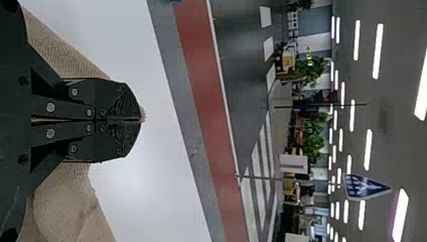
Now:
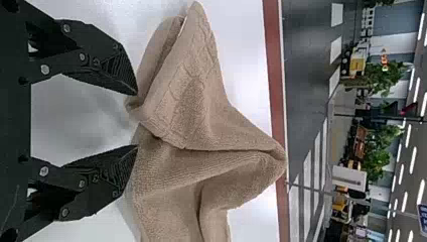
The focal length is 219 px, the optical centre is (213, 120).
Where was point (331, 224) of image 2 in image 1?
[284, 208]
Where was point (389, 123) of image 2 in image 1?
[320, 111]
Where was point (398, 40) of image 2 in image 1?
[318, 39]
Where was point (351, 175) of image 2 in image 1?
[295, 161]
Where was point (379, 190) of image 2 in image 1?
[319, 170]
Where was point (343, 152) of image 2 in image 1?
[287, 141]
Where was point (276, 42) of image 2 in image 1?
[209, 42]
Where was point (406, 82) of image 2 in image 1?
[328, 74]
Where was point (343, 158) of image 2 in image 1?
[288, 147]
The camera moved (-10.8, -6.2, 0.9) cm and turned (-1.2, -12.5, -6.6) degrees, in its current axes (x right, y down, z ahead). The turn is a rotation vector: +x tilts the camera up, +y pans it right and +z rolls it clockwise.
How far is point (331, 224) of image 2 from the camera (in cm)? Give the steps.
Match in image 1: (284, 208)
Lens distortion: small
Without the rotation = (284, 208) rotated by (1.2, 12.5, 6.6) degrees = (329, 222)
Parallax in x = 329 − 331 = -2 px, too small to triangulate
Estimated depth ≈ 748.6 cm
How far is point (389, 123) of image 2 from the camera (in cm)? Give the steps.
Match in image 1: (320, 111)
Lens distortion: small
Without the rotation = (320, 111) rotated by (1.2, 12.5, 6.6) degrees = (388, 122)
Parallax in x = 388 − 389 = -1 px, too small to triangulate
Estimated depth ≈ 1115.9 cm
